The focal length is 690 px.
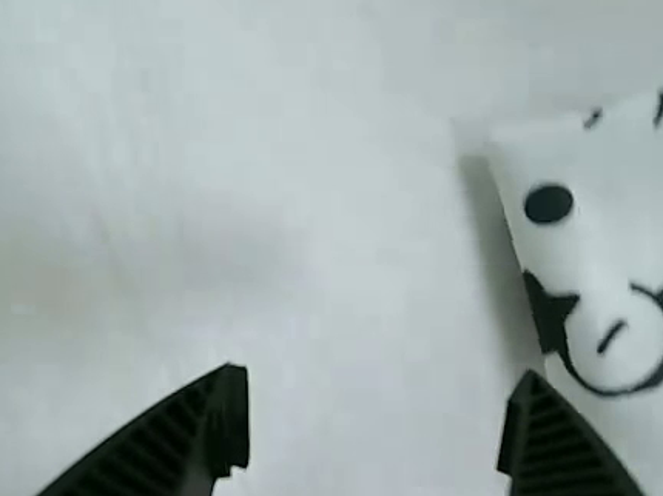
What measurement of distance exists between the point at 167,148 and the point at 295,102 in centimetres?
4.0

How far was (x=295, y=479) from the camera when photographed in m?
0.205

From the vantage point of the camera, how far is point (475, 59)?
0.651 feet

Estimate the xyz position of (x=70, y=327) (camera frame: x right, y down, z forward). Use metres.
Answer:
(-0.080, 0.024, 0.208)

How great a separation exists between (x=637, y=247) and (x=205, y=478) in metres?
0.136

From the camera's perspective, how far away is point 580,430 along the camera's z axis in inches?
4.30

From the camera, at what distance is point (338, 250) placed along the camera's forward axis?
0.202m

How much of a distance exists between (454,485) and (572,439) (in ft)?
0.340

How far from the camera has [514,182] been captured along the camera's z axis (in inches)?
7.47

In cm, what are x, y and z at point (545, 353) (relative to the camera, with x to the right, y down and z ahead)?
(5.8, 2.9, 19.5)

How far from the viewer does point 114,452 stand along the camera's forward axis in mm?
102

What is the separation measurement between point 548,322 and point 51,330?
0.146 m

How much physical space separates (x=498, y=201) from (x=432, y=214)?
0.018 m

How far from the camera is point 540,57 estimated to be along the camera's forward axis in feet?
0.648

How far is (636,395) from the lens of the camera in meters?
0.192

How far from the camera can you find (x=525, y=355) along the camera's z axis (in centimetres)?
20.0

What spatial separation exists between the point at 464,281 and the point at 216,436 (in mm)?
104

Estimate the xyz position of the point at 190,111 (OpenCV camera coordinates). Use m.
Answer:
(-0.041, -0.040, 0.204)
